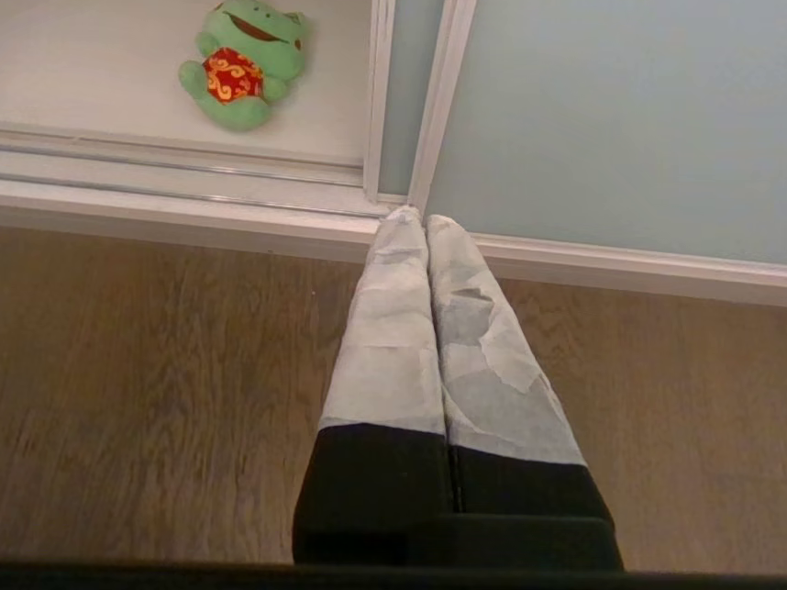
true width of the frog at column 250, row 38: 12.8 cm.
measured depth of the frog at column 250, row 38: 70.4 cm.
